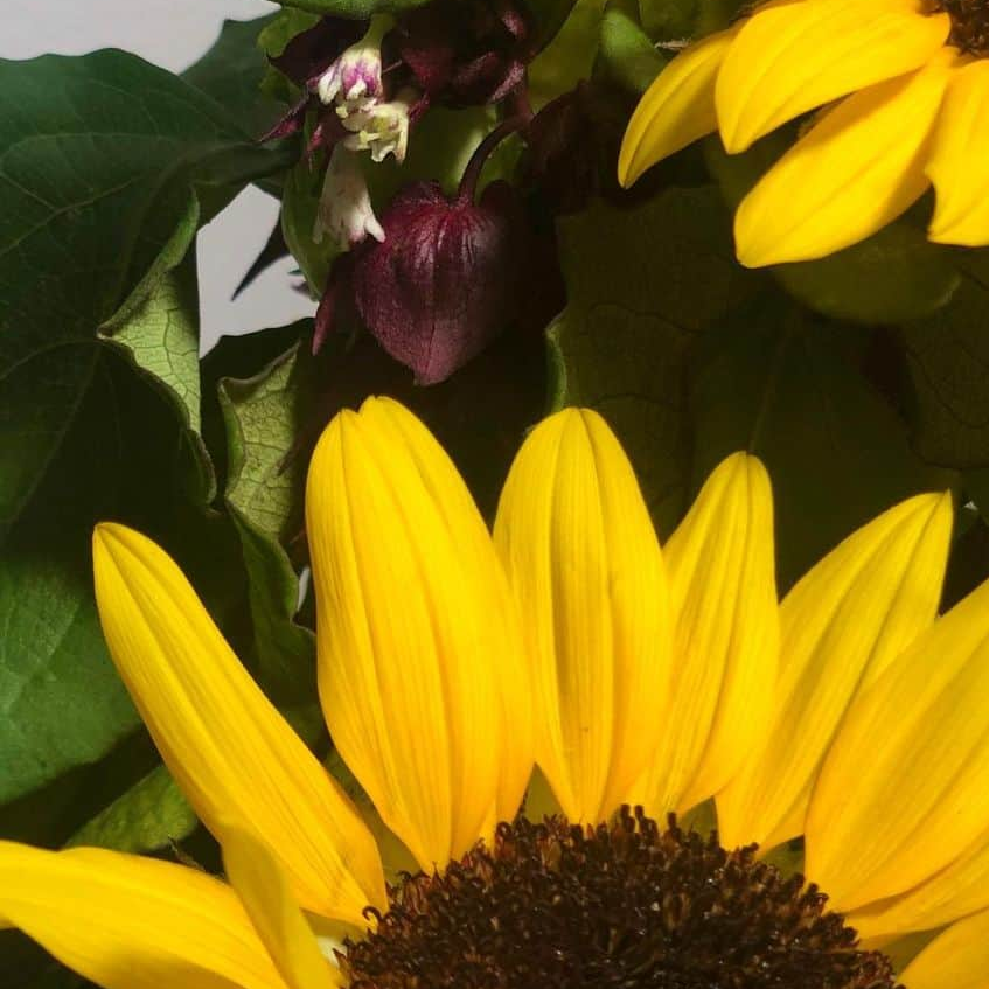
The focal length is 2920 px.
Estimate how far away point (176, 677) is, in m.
0.294
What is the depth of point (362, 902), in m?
0.317
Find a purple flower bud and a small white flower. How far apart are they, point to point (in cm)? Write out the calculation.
Purple flower bud: at (436, 277), depth ~ 34.1 cm
Small white flower: at (346, 203), depth ~ 34.5 cm
Offset in the image plane ~ 1.4 cm
Depth offset = 34.5 - 34.1 = 0.4 cm
Straight-line distance = sqrt(offset in the image plane**2 + depth offset**2) = sqrt(1.4**2 + 0.4**2) = 1.5 cm
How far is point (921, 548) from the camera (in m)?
0.323
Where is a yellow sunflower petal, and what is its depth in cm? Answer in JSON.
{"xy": [413, 628], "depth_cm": 30.9}
